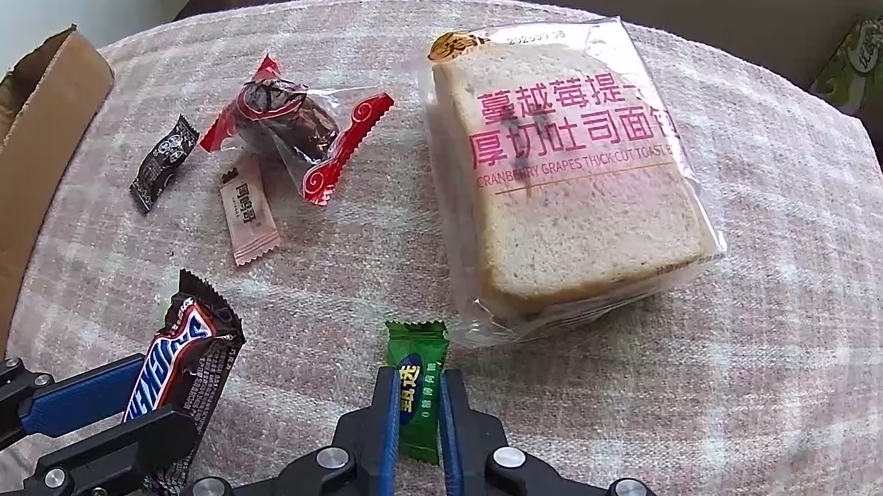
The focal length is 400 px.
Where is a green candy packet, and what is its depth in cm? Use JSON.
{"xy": [416, 351], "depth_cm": 12.4}
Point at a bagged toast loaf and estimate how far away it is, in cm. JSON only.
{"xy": [567, 190], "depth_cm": 11.3}
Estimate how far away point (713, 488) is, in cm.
10.5
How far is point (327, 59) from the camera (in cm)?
18.7
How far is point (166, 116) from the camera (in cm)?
19.3
